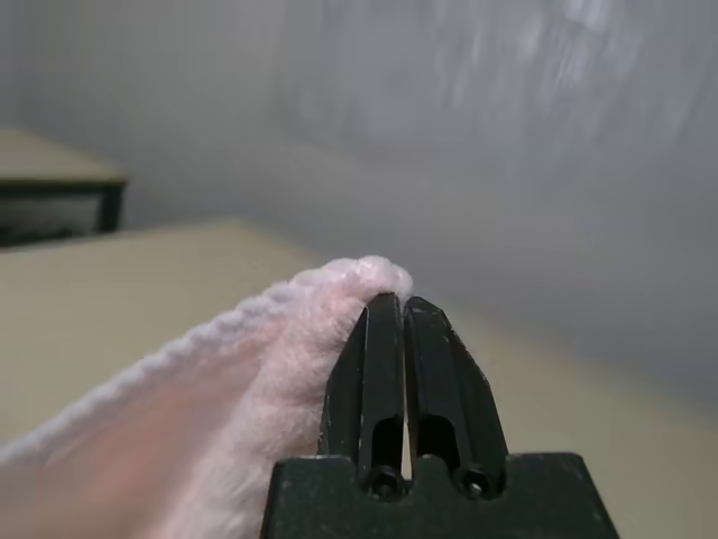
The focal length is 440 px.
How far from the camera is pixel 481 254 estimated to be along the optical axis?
1283 millimetres

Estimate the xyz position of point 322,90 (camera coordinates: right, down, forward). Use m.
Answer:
(-0.102, -0.561, 1.367)

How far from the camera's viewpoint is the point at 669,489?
0.624 meters

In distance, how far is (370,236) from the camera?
140.8 centimetres

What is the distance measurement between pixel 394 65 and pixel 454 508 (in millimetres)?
1360

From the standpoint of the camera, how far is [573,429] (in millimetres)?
706

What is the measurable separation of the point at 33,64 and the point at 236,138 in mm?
1030

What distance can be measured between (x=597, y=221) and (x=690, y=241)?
212 mm

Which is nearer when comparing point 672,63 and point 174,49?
point 672,63

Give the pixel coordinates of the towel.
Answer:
(259,370)

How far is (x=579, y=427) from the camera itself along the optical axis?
0.717 m

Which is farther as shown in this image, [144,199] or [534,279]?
[144,199]

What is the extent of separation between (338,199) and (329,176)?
77 millimetres

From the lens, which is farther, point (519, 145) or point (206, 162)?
point (206, 162)

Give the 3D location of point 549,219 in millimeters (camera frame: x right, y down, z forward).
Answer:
(522, -141, 1194)

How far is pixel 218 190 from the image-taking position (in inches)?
63.48

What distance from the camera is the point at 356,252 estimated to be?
4.723ft

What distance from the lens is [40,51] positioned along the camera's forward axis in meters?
1.766
